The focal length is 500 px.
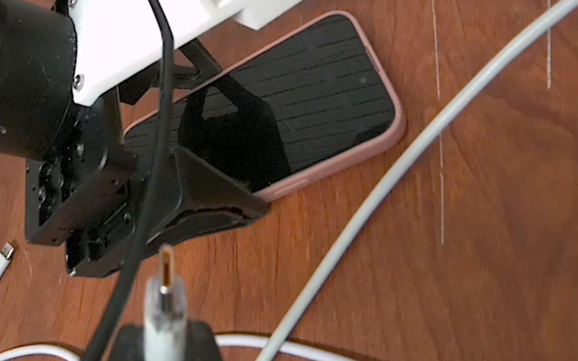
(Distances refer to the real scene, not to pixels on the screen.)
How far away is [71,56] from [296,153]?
117 millimetres

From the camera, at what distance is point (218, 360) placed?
0.290 ft

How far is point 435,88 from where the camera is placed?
0.781 ft

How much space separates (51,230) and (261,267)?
0.315 feet

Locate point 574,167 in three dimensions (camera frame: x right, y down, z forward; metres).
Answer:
(0.098, -0.008, 0.210)

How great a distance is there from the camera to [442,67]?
0.788 feet

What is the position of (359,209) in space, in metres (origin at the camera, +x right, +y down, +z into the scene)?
(0.027, 0.009, 0.229)

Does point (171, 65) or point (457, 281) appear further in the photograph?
point (457, 281)

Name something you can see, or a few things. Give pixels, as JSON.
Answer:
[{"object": "cable", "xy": [473, 87]}]

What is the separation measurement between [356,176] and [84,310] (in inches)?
6.25

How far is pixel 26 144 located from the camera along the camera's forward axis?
181mm

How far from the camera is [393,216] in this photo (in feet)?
0.75

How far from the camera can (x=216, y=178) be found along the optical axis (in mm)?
212

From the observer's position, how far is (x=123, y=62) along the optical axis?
6.75 inches

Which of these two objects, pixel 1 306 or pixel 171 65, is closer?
pixel 171 65

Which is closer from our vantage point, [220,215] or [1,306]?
[220,215]

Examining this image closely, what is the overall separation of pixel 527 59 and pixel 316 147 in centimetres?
9.2

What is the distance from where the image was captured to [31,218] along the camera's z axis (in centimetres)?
19.7
